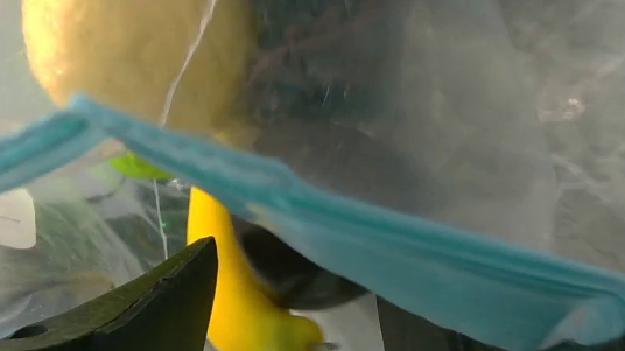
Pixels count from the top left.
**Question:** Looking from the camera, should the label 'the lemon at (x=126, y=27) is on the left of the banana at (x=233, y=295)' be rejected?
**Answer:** no

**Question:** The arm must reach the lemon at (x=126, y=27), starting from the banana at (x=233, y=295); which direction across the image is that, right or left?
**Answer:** left

